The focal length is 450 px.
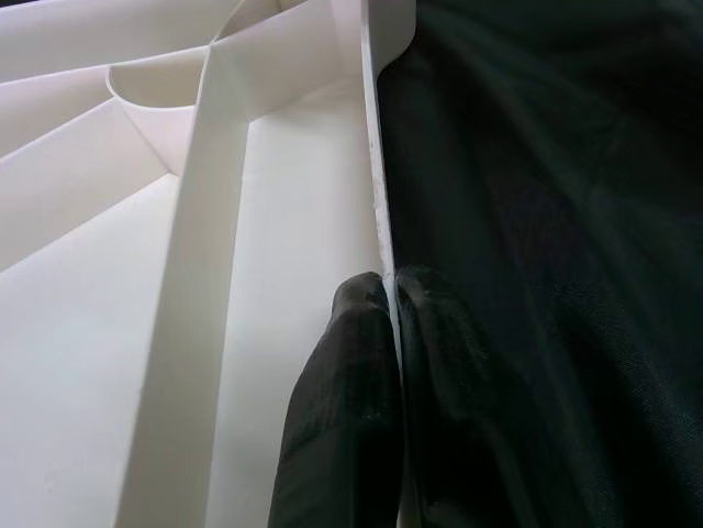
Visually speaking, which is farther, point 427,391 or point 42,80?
point 42,80

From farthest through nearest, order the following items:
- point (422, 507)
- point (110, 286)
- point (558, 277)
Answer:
point (110, 286) → point (558, 277) → point (422, 507)

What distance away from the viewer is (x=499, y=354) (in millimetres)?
72

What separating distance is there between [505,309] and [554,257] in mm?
30

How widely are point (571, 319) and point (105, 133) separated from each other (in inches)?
7.07

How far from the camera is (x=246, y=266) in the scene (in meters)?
0.173

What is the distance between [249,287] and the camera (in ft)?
0.544

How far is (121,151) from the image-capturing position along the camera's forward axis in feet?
0.578

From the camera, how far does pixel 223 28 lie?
0.220 m

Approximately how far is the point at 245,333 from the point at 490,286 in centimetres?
8.2

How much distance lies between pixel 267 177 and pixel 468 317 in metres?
0.129

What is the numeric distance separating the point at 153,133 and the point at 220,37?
0.063m

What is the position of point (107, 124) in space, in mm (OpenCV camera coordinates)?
(-97, -54, 172)

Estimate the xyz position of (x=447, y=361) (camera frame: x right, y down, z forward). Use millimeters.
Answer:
(13, 13, 62)

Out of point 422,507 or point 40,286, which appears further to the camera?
point 40,286

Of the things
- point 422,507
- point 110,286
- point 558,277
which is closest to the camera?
point 422,507

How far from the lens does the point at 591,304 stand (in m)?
0.130

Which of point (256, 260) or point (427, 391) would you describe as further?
point (256, 260)

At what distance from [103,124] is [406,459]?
0.173 metres

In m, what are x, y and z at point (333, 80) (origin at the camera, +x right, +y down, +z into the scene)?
(-0.011, -0.084, 0.204)

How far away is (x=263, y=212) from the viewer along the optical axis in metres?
0.181

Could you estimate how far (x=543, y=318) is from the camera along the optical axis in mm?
127

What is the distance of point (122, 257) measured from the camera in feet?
0.619
